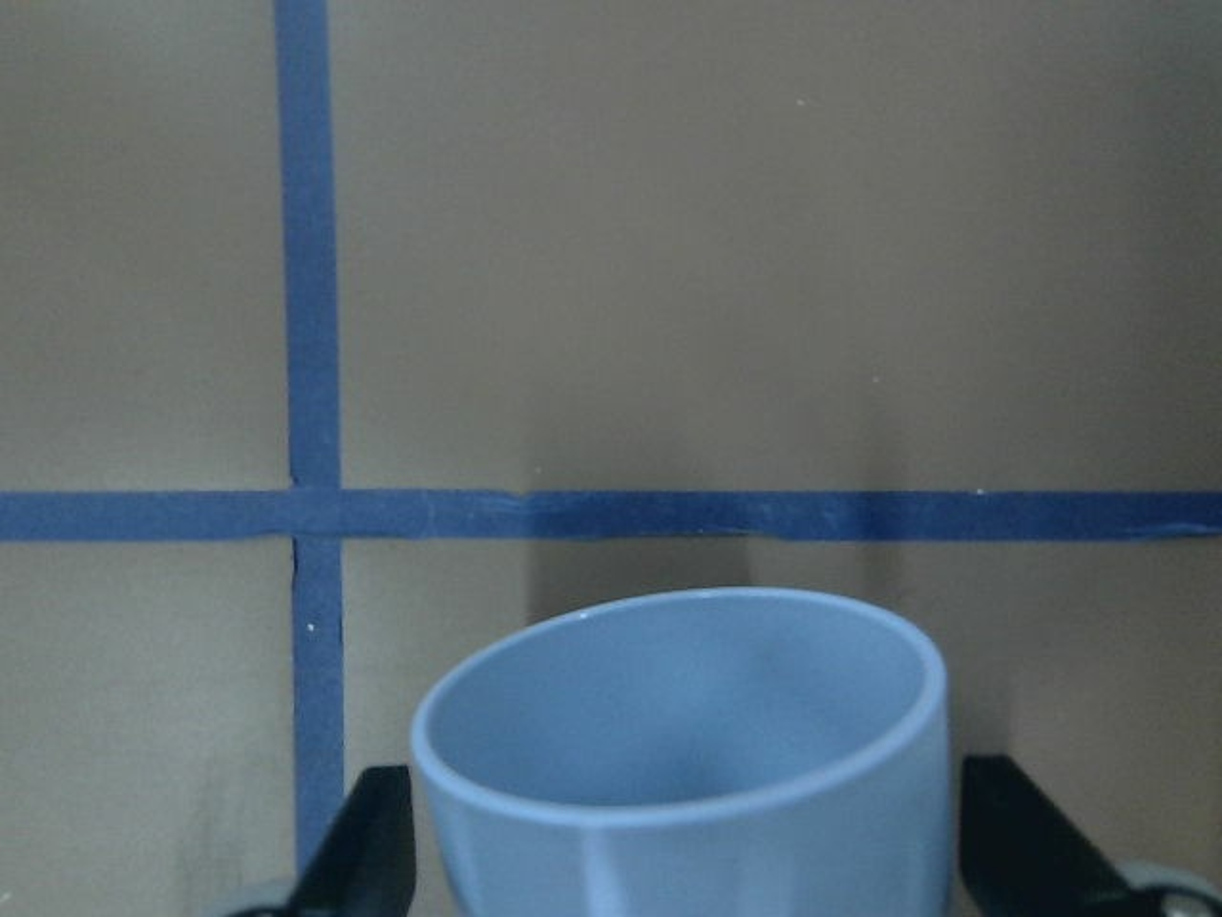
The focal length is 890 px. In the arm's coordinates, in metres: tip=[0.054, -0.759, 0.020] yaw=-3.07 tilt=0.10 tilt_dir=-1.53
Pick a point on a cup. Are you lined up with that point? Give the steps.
Cup: pixel (682, 753)
Where the gripper would land: (681, 780)
Error right in the picture ~ 0.001 m
Error up in the picture ~ 0.003 m
Picture right, in the arm's axes = (cos(yaw), sin(yaw)) = (cos(-3.07), sin(-3.07)) = (-0.997, -0.072)
Picture up, in the arm's axes = (-sin(yaw), cos(yaw)) = (0.072, -0.997)
Move = error right * picture right + error up * picture up = 0.001 * (-0.997, -0.072) + 0.003 * (0.072, -0.997) = (-0.001, -0.003) m
Goal = tip + move = (0.054, -0.759) + (-0.001, -0.003) = (0.053, -0.762) m
Length of the move = sqrt((-0.001)**2 + (-0.003)**2) = 0.003 m
Lined up (within 0.02 m)? 0.003 < 0.02, so yes
